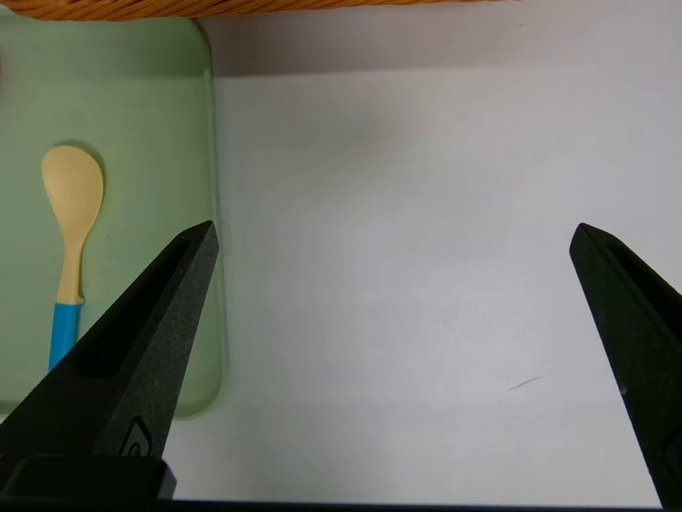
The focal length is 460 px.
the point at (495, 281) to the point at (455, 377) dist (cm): 7.0
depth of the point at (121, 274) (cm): 31.7
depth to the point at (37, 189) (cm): 31.5
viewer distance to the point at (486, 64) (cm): 28.4
